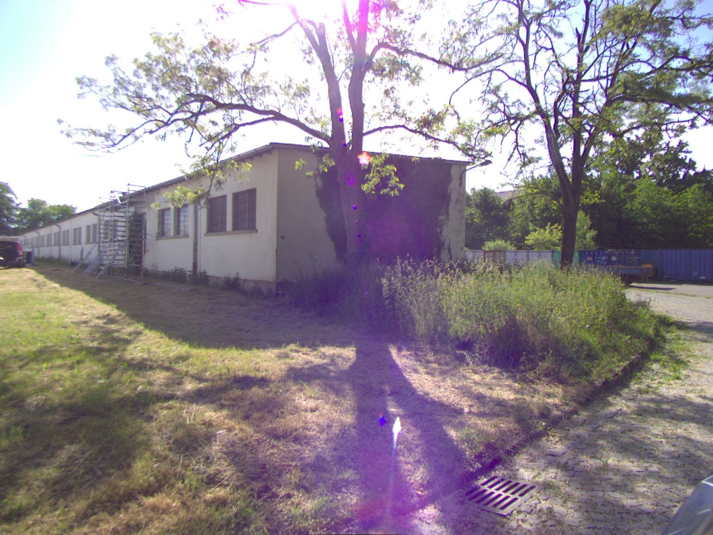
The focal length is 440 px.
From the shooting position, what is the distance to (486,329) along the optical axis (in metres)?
6.79

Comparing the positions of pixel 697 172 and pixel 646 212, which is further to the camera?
pixel 697 172

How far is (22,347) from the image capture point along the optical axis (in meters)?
5.85

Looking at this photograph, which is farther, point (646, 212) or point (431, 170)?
point (646, 212)

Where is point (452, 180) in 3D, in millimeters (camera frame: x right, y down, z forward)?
(4177, -3633, 19190)

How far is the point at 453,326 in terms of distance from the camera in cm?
744

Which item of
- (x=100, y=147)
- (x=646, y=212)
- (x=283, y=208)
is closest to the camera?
(x=100, y=147)

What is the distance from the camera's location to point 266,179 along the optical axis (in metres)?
13.9

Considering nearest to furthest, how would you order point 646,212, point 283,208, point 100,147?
point 100,147, point 283,208, point 646,212

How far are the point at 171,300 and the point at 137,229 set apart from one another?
1348 cm

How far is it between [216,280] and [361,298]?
883 centimetres

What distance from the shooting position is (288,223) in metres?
13.8

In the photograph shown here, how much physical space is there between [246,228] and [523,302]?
1041cm

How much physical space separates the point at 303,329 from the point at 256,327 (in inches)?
35.2

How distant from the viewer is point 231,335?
7.47 m

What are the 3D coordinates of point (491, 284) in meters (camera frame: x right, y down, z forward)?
(2.77, 0.33, 9.05)

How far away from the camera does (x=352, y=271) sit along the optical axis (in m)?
9.81

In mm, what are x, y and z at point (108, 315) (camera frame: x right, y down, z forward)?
(-5183, 959, 9294)

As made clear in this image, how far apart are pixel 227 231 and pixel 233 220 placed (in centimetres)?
45

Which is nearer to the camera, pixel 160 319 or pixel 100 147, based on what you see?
pixel 160 319

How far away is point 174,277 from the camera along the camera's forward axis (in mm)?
19532

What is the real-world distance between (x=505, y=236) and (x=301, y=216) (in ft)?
179

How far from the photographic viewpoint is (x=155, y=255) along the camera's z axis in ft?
72.7
